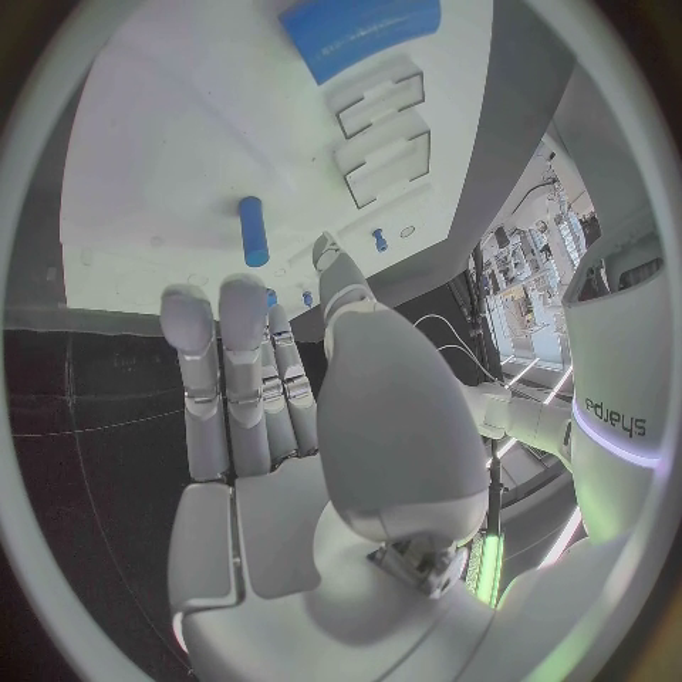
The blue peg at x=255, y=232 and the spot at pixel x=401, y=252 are 25cm apart.
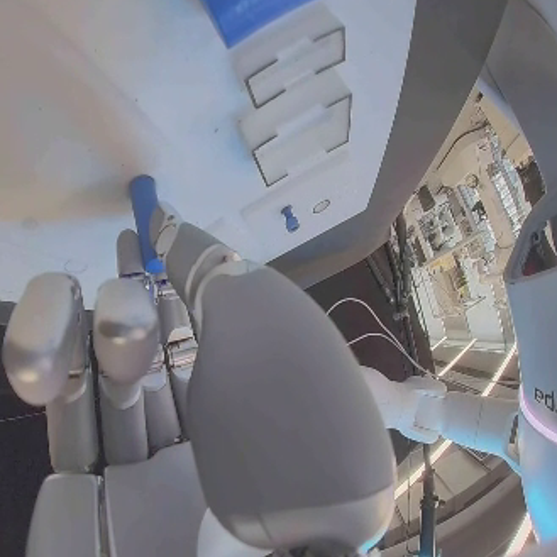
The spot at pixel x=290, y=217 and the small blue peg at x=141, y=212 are 15cm apart.
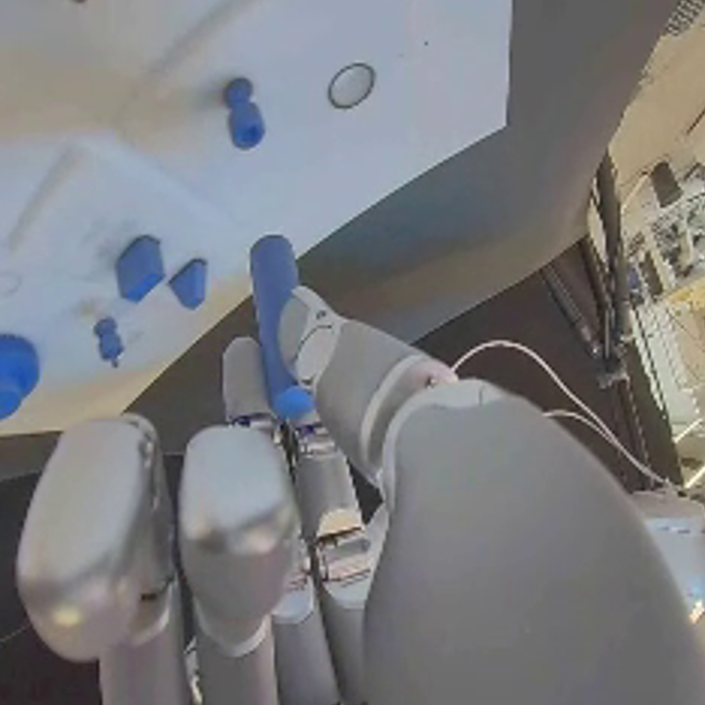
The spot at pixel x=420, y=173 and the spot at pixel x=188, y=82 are 17cm apart.
